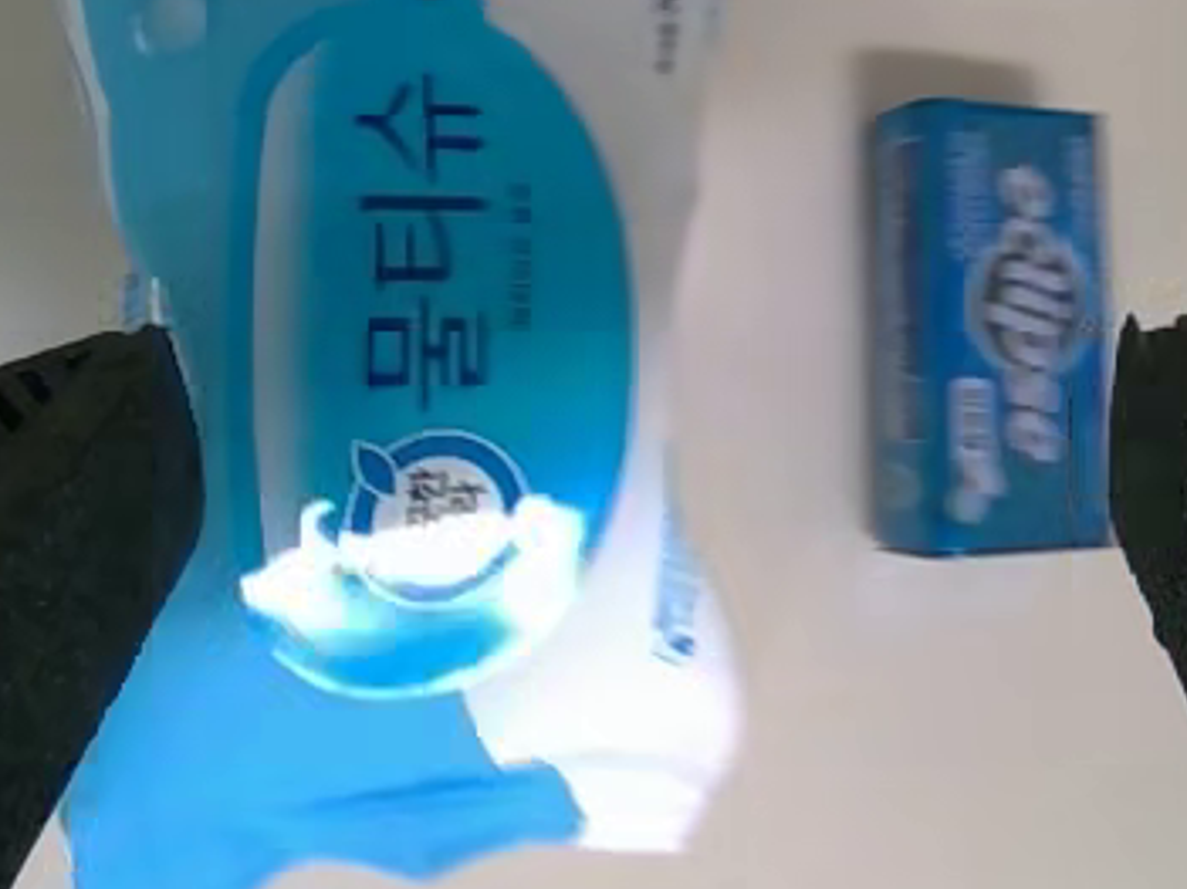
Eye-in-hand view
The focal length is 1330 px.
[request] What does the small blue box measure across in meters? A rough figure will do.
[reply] approx. 0.04 m
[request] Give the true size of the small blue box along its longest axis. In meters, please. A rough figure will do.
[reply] approx. 0.08 m
